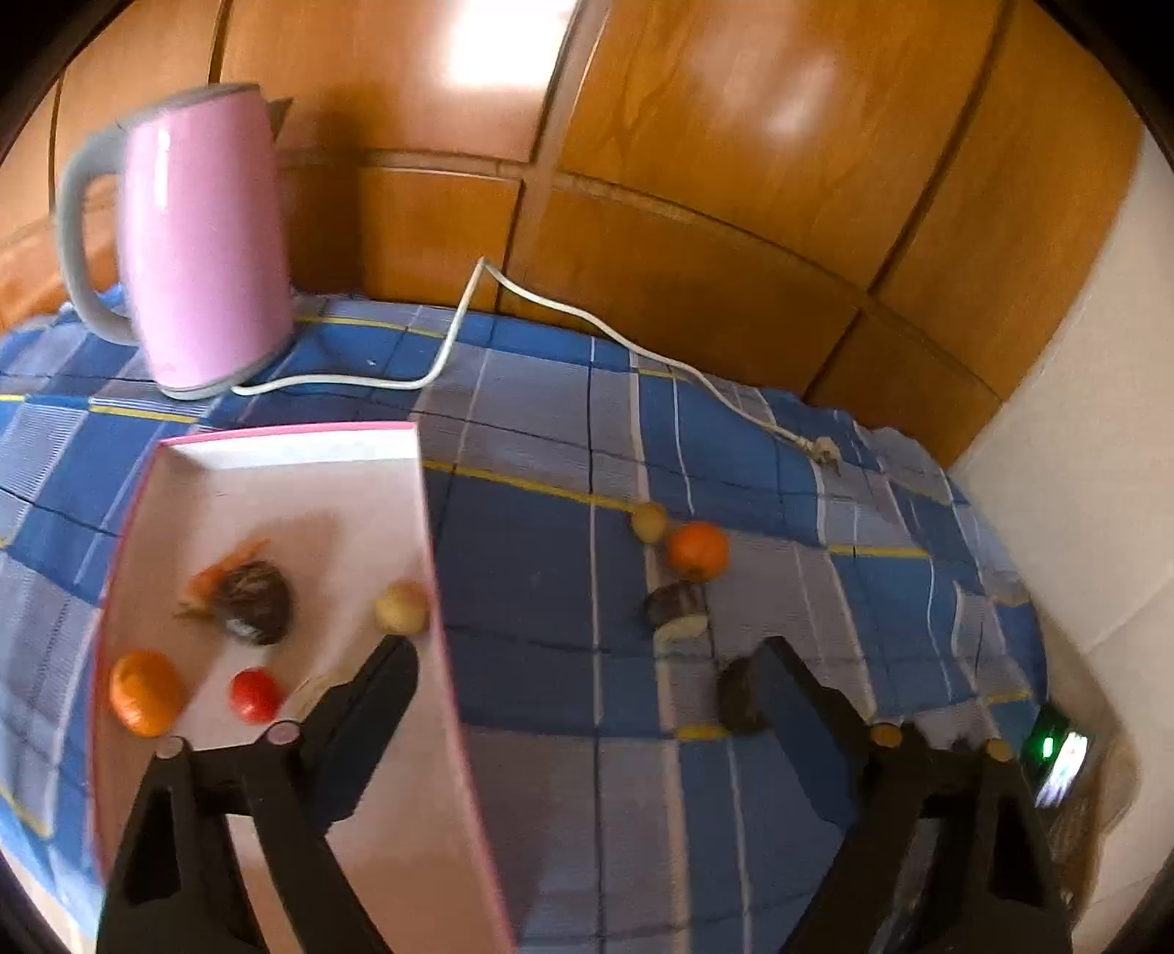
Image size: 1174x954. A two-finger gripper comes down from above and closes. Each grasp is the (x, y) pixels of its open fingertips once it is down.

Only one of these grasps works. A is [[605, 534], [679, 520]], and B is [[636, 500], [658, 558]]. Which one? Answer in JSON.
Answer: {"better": "A", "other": "blocked"}

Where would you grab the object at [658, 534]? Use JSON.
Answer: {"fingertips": [[611, 536], [675, 521]]}

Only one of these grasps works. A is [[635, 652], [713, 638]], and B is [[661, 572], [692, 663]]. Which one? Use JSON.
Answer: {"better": "B", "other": "slips"}

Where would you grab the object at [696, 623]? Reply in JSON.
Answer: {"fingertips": [[664, 581], [680, 652]]}

